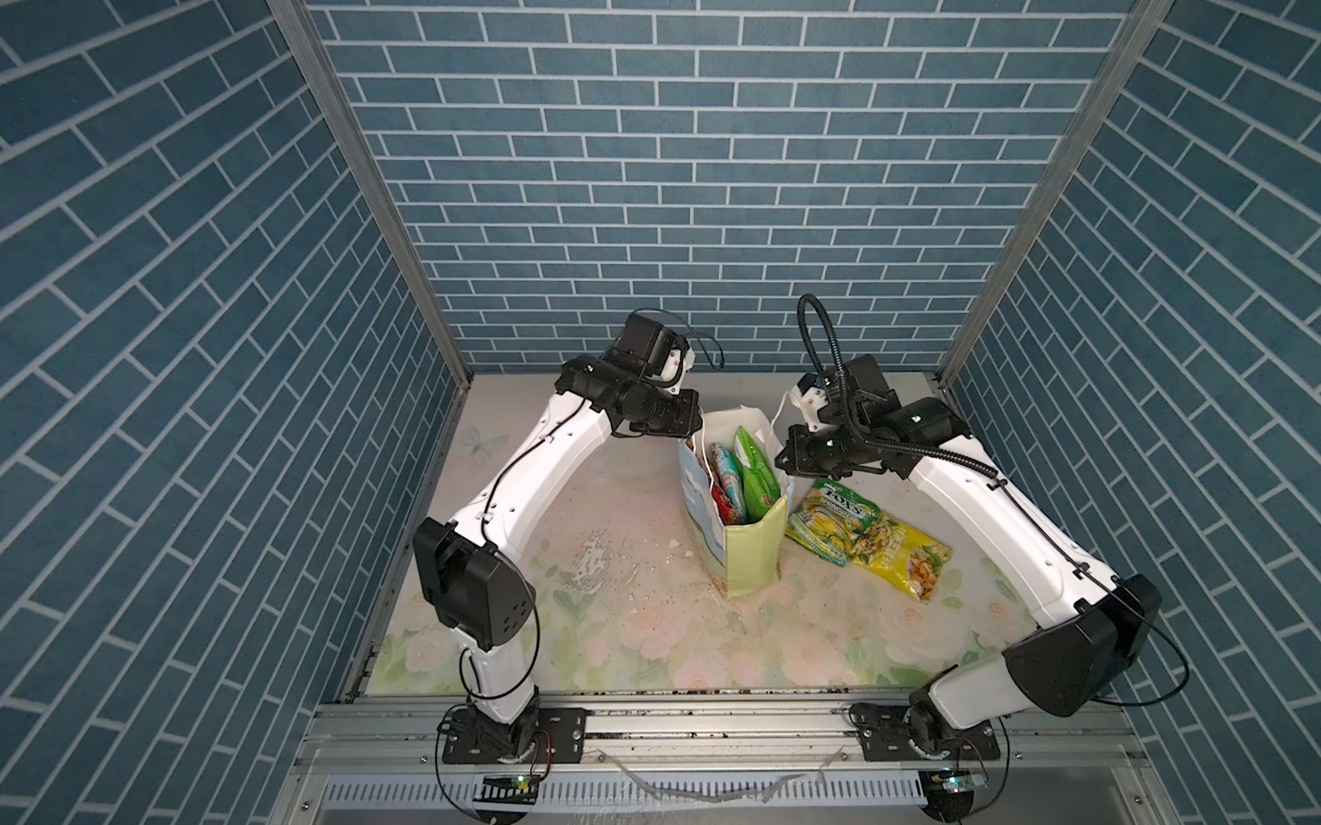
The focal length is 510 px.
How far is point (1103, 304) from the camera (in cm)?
80.0
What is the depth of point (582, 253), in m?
1.015
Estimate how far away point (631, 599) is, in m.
0.889
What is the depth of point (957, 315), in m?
1.143
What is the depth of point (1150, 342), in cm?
72.3
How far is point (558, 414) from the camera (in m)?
0.529
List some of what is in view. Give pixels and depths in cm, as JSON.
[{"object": "yellow-green snack packet", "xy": [887, 546], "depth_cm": 91.3}, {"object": "green Fox's Spring Tea candy bag", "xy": [827, 525], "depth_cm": 94.0}]
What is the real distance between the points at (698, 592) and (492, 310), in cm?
74.7
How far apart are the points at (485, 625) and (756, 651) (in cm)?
51.2
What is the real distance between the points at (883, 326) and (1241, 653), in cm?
77.8
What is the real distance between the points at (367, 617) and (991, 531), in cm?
99.0
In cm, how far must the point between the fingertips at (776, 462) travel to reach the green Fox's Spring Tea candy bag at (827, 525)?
24.3
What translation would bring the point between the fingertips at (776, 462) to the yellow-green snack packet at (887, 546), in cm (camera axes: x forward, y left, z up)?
13.7, -22.5, -16.4
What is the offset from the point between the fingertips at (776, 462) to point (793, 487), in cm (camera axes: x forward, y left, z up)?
-4.8, -1.6, -3.2
